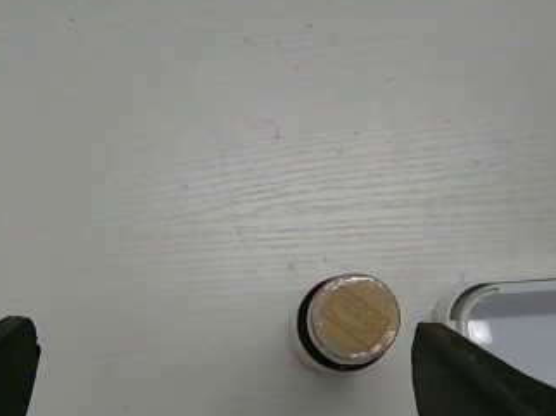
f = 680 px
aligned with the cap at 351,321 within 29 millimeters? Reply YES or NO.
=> NO
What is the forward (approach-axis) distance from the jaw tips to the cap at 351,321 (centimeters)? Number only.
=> 3.7
